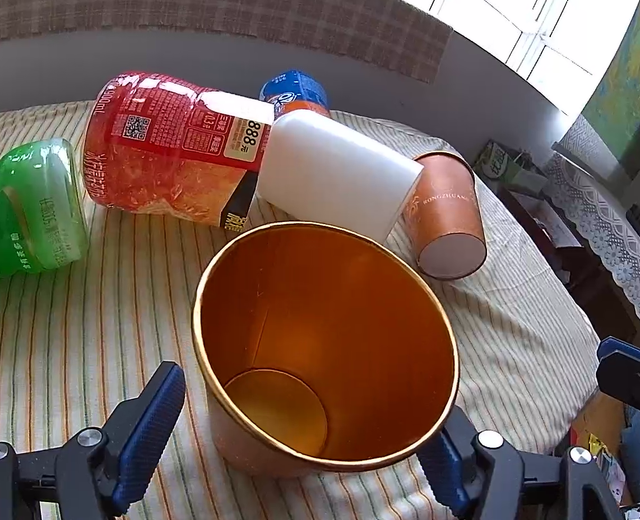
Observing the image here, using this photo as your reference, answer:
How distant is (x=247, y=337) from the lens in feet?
0.41

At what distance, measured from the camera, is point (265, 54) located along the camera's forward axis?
409mm

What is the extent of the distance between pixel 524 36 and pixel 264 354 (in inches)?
85.70

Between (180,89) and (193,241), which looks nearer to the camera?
(180,89)

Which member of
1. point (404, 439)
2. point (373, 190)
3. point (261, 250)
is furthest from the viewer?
point (373, 190)

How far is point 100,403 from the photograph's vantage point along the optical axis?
0.11 m

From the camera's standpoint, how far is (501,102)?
2.145 feet

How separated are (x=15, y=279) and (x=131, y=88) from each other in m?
0.12

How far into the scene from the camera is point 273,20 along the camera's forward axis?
0.38 meters

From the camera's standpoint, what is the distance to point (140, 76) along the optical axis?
0.15 m

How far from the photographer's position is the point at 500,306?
0.26 metres

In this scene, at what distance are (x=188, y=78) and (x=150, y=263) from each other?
33.5cm

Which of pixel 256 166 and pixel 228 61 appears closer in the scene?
pixel 256 166

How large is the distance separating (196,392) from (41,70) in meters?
0.43

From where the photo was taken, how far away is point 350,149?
0.19 metres

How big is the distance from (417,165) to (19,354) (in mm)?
231

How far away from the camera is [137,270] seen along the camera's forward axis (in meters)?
0.16

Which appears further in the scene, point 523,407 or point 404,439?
point 523,407

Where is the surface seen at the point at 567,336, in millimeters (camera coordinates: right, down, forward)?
(250, 70, 273)

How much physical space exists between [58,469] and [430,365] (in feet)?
0.33

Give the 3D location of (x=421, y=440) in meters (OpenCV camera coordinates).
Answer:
(0.024, 0.040, 0.068)

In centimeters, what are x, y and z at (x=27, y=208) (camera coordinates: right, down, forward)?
(-11.9, -2.4, 10.3)

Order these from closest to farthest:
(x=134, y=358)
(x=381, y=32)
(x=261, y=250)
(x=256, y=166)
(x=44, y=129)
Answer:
(x=261, y=250)
(x=134, y=358)
(x=256, y=166)
(x=44, y=129)
(x=381, y=32)
